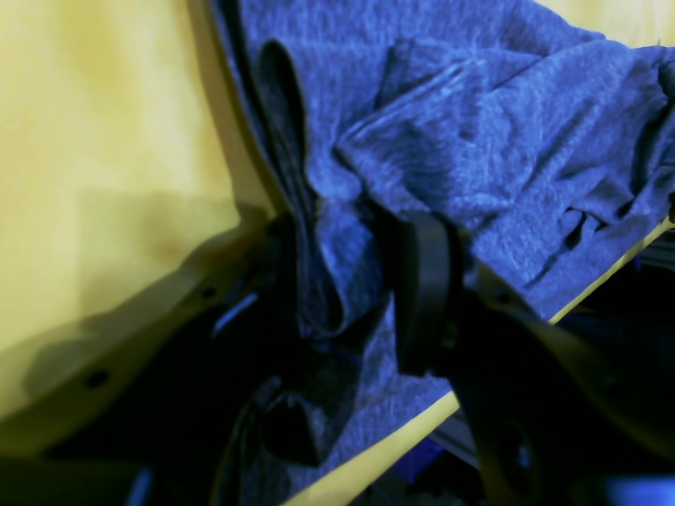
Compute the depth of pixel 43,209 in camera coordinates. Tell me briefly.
I'd estimate 3.2 inches.
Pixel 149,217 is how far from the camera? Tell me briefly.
Estimated at 3.7 inches.
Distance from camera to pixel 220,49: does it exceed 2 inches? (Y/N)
Y.
